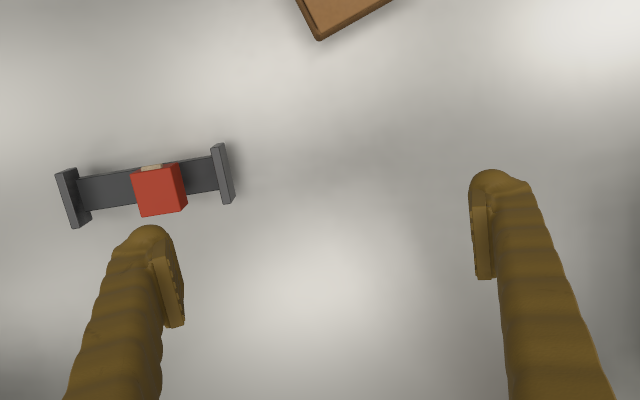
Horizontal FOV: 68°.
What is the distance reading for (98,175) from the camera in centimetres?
62.3

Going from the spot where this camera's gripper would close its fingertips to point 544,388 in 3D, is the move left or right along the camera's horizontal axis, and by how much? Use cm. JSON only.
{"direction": "right", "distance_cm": 4.1}

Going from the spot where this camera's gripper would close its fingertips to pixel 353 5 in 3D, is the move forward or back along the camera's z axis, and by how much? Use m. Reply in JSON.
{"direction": "forward", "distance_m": 0.233}

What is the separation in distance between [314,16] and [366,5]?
0.172ft

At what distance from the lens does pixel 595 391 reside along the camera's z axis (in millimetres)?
86

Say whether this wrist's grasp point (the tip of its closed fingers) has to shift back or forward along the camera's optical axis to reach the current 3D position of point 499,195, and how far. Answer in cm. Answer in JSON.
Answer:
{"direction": "back", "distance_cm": 3.3}

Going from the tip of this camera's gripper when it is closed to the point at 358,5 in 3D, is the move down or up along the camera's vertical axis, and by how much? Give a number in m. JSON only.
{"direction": "up", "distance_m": 0.209}

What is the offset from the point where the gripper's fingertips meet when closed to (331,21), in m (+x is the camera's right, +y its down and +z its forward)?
(0.010, -0.195, 0.237)

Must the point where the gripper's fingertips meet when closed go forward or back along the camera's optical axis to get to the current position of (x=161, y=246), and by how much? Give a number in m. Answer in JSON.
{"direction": "back", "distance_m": 0.027}

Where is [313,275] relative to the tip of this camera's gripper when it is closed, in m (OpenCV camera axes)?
(-0.011, 0.093, 0.461)

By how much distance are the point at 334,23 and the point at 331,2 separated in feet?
0.06

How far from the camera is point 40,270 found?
2.260 feet

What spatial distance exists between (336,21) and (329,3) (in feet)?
0.06

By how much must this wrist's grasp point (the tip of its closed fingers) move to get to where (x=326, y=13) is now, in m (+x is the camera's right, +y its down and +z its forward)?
(0.005, -0.202, 0.235)

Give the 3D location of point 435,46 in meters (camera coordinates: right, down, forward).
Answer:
(0.149, -0.198, 0.610)

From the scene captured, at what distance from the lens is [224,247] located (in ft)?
2.24

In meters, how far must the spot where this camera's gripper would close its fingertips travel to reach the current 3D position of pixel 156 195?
0.38

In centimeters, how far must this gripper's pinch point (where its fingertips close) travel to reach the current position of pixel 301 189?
42.8

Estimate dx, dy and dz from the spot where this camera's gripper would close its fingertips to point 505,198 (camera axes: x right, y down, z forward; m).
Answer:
(0.076, -0.018, -0.036)

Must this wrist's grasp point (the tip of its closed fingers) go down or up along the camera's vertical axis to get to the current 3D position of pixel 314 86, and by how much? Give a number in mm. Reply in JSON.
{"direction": "up", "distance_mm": 167}
